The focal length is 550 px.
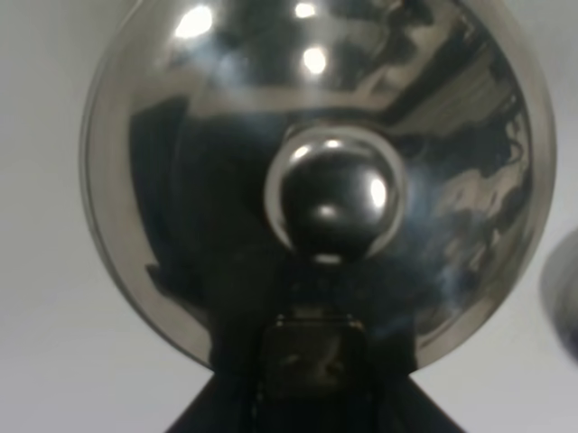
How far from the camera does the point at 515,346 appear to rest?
0.263m

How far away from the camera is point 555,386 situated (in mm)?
268

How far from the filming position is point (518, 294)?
0.241 metres

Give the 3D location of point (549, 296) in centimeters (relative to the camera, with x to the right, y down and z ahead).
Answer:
(10.8, 3.2, 23.4)

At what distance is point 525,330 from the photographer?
0.832 feet

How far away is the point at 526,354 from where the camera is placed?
26.4 cm

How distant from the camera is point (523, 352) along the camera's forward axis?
263 millimetres

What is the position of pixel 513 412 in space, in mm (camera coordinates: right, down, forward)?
(116, 101, 291)

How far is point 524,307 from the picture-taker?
0.244 meters

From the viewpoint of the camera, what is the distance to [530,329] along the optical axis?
0.252 meters

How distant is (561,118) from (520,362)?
0.134m

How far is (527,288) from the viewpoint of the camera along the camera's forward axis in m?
0.236

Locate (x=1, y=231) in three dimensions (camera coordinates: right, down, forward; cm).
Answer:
(-12.2, 0.5, 23.1)
